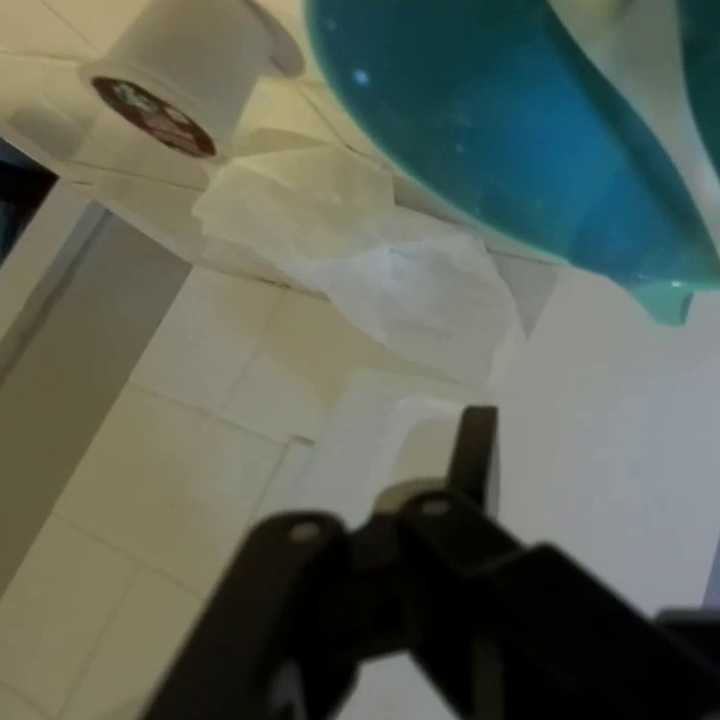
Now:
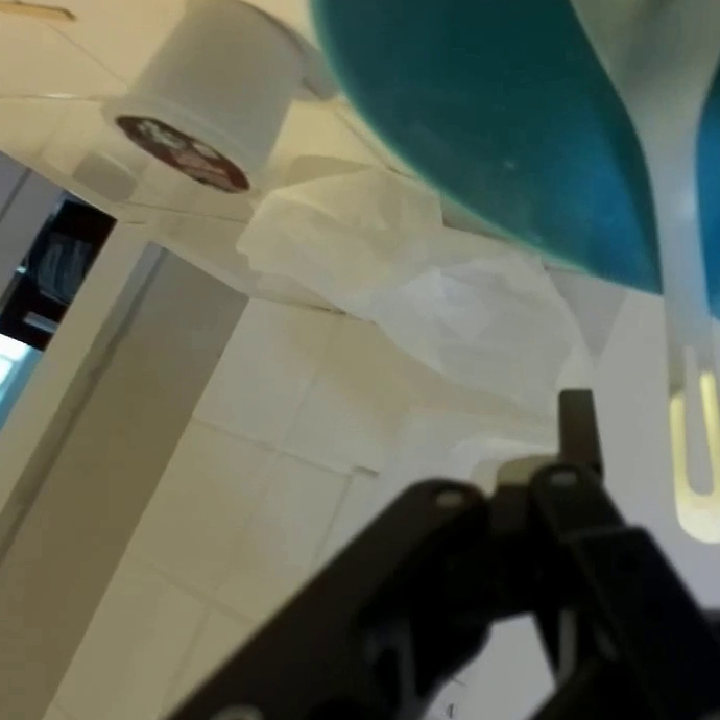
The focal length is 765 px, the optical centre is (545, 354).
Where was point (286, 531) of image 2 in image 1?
[220, 496]
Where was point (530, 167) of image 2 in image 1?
[477, 151]
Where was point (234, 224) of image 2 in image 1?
[186, 190]
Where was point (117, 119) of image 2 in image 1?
[93, 80]
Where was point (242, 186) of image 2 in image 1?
[209, 152]
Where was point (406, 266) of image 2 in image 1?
[357, 240]
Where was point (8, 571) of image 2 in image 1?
out of view
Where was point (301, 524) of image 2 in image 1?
[235, 489]
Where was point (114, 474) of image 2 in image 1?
[43, 435]
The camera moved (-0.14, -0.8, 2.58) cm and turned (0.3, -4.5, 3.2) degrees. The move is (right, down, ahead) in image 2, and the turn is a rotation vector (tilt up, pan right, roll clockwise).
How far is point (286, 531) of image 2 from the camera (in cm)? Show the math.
Match in image 1: (220, 496)
Lens distortion: small
Corrected for the turn = (220, 496) rotated by (-0.3, 4.5, -3.2) degrees = (297, 512)
Disparity in y = 512 - 531 = -19 px
Pixels from centre = 512 - 354 = 158 px
Depth = (focal length * move down - pixels from centre * move ahead) / disparity = (765 * (-0.8) - 158 * 2.58) / (-19) = (-612 - 407.64) / (-19) = -1019.64 / (-19) = 53.7 cm
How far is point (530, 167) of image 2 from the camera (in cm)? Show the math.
Match in image 1: (477, 151)
Lens distortion: small
Corrected for the turn = (477, 151) rotated by (-0.3, 4.5, -3.2) degrees = (526, 159)
Disparity in y = 159 - 167 = -8 px, too small to triangulate
Depth ~ 14.5 cm
